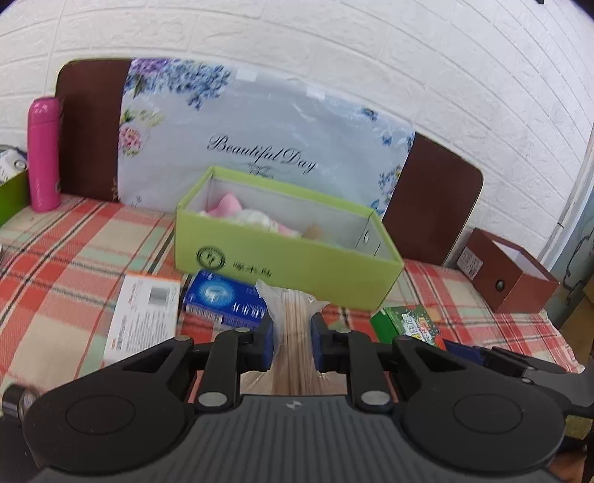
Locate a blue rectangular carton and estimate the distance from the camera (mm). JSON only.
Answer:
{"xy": [223, 301], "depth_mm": 289}

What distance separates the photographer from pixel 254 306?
11.69 inches

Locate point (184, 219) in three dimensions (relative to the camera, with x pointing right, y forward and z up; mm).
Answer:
(-119, 287, 35)

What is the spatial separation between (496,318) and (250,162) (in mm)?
564

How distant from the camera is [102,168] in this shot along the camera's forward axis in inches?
15.02

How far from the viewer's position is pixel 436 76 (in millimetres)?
372

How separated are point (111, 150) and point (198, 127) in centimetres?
16.1

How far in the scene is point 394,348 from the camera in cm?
9.3

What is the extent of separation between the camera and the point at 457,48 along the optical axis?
13.26 inches

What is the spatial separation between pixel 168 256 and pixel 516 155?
29.38 inches

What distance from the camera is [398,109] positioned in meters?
0.407

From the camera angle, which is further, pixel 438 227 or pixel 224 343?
pixel 438 227

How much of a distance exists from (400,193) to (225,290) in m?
0.357

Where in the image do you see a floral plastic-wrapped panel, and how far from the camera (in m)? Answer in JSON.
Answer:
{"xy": [260, 138], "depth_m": 0.396}

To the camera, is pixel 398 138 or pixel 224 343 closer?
pixel 224 343

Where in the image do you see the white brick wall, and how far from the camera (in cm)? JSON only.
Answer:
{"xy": [408, 45], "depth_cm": 34.0}

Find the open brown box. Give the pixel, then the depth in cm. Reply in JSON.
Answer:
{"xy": [509, 275], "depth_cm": 43.4}

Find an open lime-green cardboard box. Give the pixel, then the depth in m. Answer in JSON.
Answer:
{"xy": [297, 256], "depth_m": 0.314}

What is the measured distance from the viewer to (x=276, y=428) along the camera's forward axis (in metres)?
0.050

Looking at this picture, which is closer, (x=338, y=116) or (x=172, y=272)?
(x=172, y=272)

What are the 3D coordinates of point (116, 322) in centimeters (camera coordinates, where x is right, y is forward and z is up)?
(-16.8, 21.7, -6.8)

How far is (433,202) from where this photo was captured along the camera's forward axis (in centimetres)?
48.9

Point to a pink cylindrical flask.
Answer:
(43, 152)
